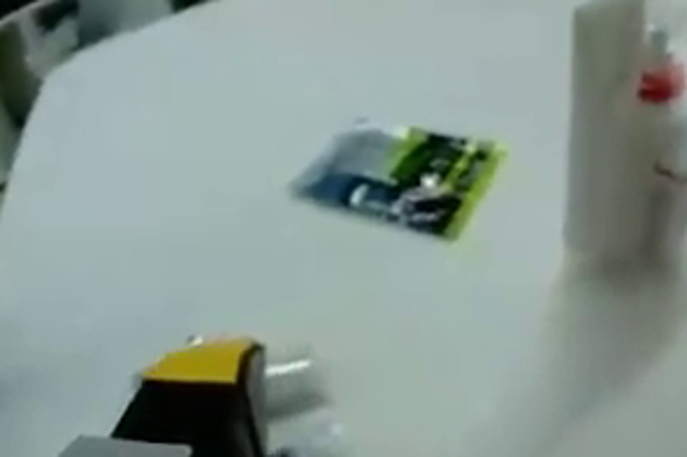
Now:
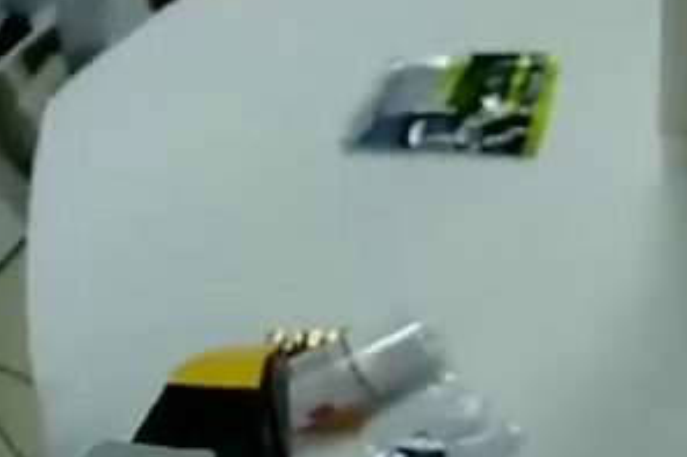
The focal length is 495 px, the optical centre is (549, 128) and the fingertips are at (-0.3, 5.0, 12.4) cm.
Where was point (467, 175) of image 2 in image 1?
[391, 244]
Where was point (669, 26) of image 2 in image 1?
[579, 147]
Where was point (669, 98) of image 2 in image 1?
[572, 212]
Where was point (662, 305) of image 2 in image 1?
[530, 397]
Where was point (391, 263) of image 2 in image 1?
[305, 304]
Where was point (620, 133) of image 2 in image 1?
[536, 234]
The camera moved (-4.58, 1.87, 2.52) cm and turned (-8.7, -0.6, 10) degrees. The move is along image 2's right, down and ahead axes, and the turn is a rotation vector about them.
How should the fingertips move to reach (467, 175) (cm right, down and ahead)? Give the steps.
In image 1: (391, 244)
Lens distortion: too large to triangulate
Depth ≈ 32.6 cm
Right of the camera = (x - centre x) × depth / focal length = (467 - 549) × 32.6 / 495 = -5.4 cm
Down from the camera = (y - centre y) × depth / focal length = (175 - 128) × 32.6 / 495 = 3.1 cm
Offset = (right, down, depth) - fingertips = (-5.4, 3.1, 32.6) - (-0.3, 5.0, 12.4) = (-5.1, -1.9, 20.2) cm
Between the fingers? no
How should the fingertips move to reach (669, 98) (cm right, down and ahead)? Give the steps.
In image 1: (572, 212)
Lens distortion: small
With the camera's turn undone = (572, 212) rotated by (8.7, 0.6, -10) degrees = (584, 131)
Shift in x = 584 - 669 = -85 px
Pixels from centre = 584 - 549 = 35 px
Depth = (focal length × move right - pixels from centre × move ahead) / shift = (495 × (-4.58) - 35 × 2.52) / (-85) = (-2267.1 - 88.2) / (-85) = -2355.3 / (-85) = 27.7 cm
Right of the camera ≈ 6.9 cm
Down from the camera ≈ -1.7 cm
Offset = (right, down, depth) - fingertips = (6.9, -1.7, 27.7) - (-0.3, 5.0, 12.4) = (7.2, -6.7, 15.3) cm
Between the fingers? no
